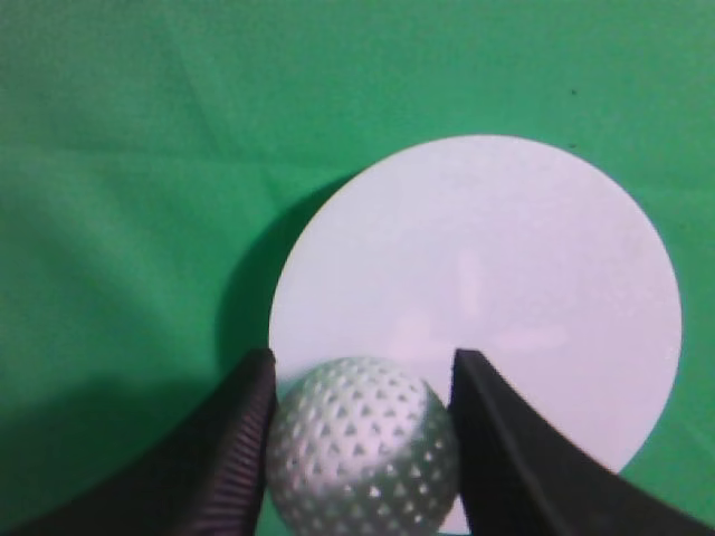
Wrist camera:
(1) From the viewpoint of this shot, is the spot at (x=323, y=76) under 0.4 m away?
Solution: yes
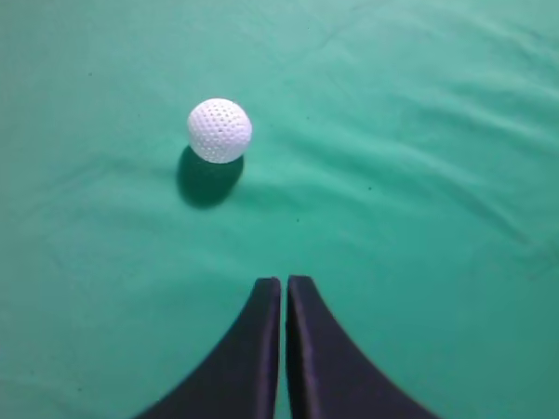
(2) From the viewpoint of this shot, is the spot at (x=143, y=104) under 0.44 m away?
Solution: yes
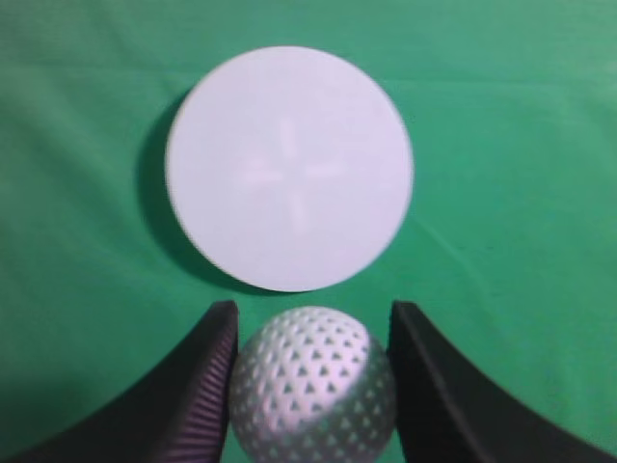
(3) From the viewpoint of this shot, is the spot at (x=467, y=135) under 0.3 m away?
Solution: yes
